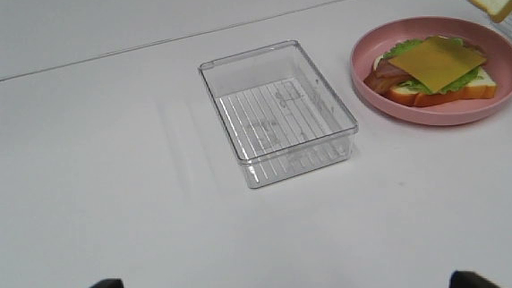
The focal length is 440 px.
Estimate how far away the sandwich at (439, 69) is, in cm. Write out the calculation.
True size ≈ 14.5 cm
Endpoints: (364, 80), (484, 64)
Size in the image = sqrt((484 - 364)^2 + (80 - 64)^2) = 121 px
Distance from the camera = focal length * true size / size in the image = 440 * 14.5 / 121 = 52.7 cm
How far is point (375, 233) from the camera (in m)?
0.43
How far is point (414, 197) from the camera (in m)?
0.46
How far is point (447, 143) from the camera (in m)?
0.51
